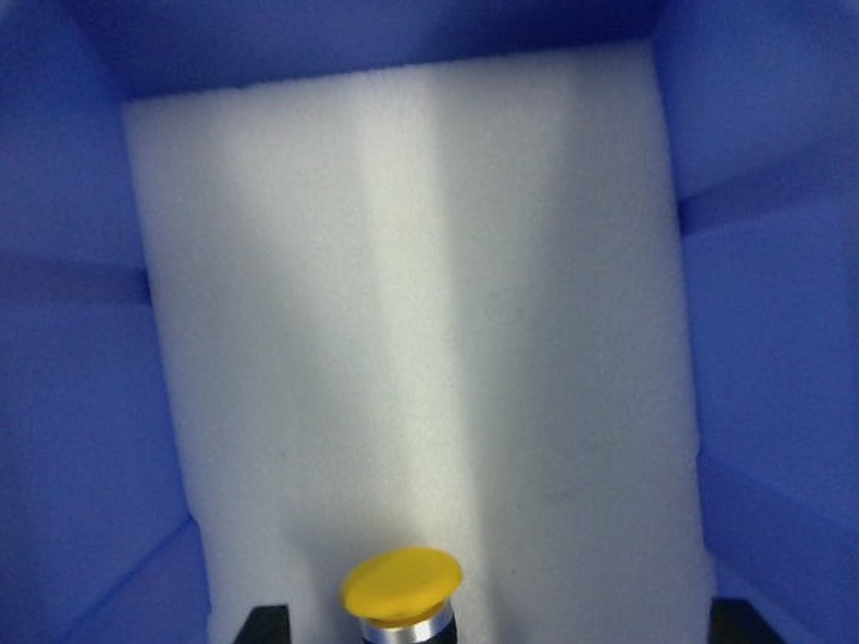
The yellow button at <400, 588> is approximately 37 millimeters in width.
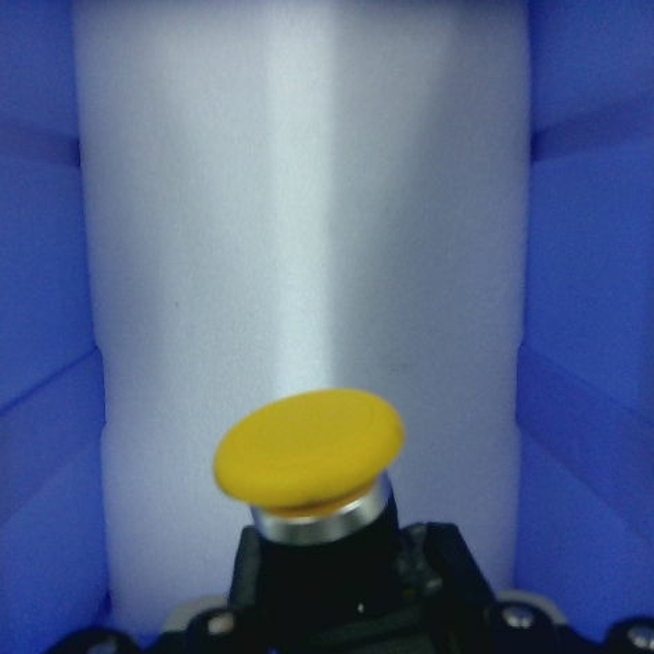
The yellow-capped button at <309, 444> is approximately 39 millimeters in width.
